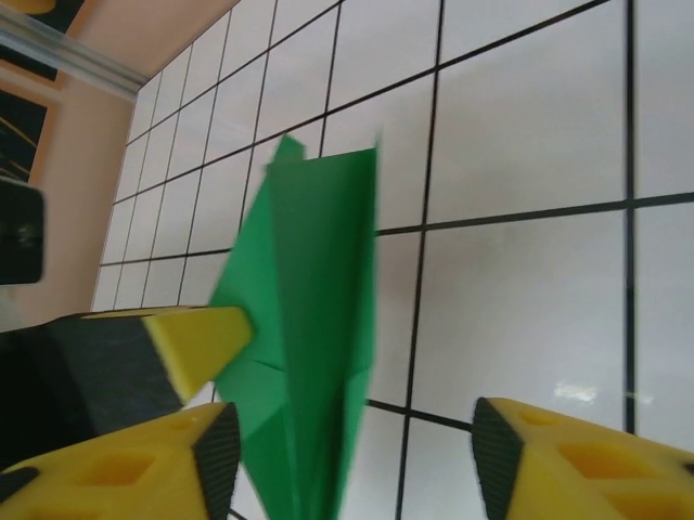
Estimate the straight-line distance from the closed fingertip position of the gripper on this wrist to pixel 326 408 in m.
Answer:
0.061

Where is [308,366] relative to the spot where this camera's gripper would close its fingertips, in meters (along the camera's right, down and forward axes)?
(-0.015, 0.001, 0.054)

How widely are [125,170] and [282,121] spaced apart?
42.8cm

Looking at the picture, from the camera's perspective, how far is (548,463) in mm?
63

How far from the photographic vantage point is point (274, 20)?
0.418m

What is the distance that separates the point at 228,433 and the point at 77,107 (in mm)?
793

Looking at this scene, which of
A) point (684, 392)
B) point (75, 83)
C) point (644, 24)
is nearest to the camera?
point (684, 392)

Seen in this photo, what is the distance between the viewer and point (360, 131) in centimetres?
29.5

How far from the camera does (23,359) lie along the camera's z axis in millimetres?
153

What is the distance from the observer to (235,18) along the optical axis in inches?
19.18

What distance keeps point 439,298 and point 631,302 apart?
86 millimetres

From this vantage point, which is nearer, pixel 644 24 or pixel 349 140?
pixel 644 24

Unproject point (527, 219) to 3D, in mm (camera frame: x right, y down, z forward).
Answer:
(85, -21, 199)

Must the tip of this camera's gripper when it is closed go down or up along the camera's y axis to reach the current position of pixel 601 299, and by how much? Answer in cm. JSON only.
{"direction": "up", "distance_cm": 2.0}

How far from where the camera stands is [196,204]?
45.9cm

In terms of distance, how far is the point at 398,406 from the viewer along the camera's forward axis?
230 mm

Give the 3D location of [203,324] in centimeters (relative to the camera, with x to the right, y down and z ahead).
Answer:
(-5.5, 2.3, 16.4)

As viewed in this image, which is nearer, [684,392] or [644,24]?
[684,392]

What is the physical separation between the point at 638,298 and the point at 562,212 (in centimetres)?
4.7

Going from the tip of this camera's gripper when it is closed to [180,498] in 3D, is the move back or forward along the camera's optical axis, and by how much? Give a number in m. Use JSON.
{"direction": "back", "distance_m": 0.029}

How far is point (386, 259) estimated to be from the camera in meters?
0.256

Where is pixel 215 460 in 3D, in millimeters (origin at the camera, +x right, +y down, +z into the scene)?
(-24, 37, 79)

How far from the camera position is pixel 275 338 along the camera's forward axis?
0.163m

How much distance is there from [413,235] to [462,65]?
0.102 m

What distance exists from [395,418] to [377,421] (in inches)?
0.47

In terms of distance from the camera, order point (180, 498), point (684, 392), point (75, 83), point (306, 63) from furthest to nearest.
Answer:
point (75, 83) > point (306, 63) > point (684, 392) > point (180, 498)

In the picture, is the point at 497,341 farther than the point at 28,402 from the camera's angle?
Yes
